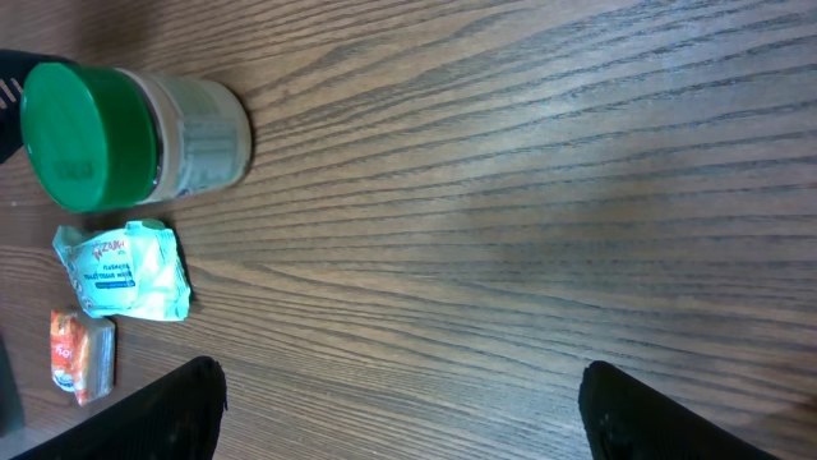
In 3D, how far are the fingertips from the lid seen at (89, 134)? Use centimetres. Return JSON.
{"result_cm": 17.4}
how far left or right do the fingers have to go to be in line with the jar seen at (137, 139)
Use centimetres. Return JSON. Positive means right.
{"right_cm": -12.0}
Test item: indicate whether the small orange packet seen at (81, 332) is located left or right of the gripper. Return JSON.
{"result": "left"}
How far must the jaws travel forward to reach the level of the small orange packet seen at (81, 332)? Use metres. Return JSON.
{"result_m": 0.194}
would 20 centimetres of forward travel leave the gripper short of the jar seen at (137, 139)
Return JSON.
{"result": false}
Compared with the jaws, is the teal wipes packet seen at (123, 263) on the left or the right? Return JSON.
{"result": "left"}
